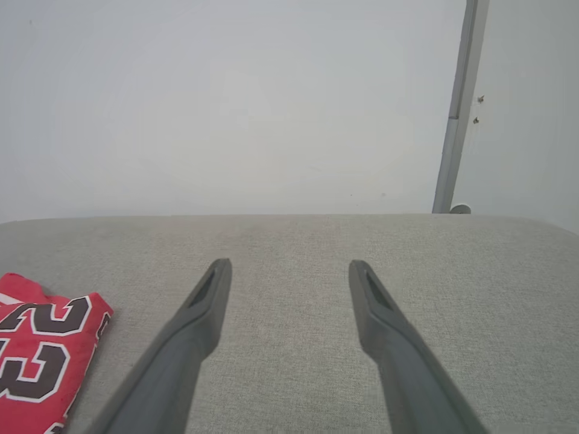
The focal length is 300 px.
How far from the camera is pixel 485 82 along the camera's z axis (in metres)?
0.559

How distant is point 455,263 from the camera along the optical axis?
1.070 ft

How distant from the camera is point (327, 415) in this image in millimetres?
208

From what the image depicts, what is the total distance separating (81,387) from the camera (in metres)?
0.239

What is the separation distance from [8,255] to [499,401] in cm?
68.2

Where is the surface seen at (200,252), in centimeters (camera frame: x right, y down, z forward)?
(-11.6, 4.7, 38.5)

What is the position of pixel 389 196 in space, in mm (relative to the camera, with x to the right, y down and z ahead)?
(207, -42, 616)

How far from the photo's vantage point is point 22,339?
0.230 metres

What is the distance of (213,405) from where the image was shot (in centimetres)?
21.9

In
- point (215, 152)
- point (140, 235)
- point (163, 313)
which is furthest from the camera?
point (215, 152)

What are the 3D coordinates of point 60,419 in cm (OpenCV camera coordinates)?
(-16.8, 14.9, 20.6)

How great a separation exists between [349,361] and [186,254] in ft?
0.796

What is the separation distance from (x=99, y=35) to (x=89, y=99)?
130 mm

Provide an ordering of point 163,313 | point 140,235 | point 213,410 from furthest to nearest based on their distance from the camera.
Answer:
point 140,235 > point 163,313 > point 213,410

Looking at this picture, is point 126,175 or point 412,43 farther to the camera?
point 126,175

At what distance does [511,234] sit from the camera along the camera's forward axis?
36.9 cm

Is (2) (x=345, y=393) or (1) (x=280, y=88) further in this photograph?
(1) (x=280, y=88)

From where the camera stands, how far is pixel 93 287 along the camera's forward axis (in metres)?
0.350

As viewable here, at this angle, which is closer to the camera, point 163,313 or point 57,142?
point 163,313

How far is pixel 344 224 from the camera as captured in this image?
41.2 centimetres

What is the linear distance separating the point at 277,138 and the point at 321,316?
1.305 feet

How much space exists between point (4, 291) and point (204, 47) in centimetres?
45.8

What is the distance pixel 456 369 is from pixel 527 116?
0.587 metres
